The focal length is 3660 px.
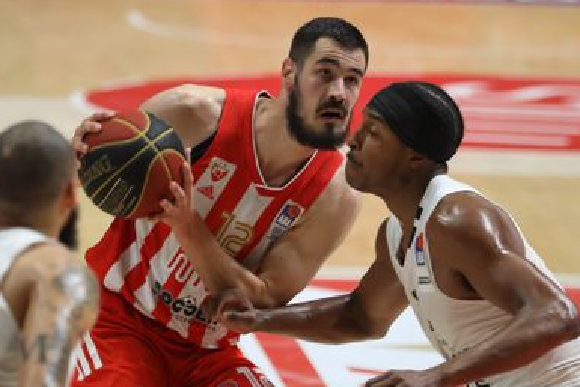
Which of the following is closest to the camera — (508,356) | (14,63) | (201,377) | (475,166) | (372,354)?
(508,356)

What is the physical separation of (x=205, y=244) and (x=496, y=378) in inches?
43.1

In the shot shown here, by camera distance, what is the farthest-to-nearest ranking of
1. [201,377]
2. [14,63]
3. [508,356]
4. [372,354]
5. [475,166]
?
[14,63]
[475,166]
[372,354]
[201,377]
[508,356]

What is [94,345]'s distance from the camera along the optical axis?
12310 mm

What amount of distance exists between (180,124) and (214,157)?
0.54 feet

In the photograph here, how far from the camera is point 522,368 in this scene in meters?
10.9

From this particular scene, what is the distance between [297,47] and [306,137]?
12.5 inches

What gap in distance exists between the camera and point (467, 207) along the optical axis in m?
10.8

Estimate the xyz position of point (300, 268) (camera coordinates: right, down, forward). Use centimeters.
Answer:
(4, 25, 1226)

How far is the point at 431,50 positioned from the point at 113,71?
4.13 metres

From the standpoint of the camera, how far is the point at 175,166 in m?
11.3

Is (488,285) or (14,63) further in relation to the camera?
(14,63)

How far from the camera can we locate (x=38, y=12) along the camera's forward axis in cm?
3586

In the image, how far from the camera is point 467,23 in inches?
1462

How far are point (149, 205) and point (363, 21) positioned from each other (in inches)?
986

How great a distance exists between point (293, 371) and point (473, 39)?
1847 cm

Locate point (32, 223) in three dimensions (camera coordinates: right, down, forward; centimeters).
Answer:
(-63, 7, 887)

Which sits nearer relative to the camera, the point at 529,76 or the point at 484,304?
the point at 484,304

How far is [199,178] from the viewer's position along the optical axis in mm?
12391

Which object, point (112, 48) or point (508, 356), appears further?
point (112, 48)

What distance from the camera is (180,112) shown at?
488 inches

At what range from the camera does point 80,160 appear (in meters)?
11.4

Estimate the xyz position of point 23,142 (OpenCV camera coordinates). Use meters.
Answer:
(-0.64, -0.12, 8.73)
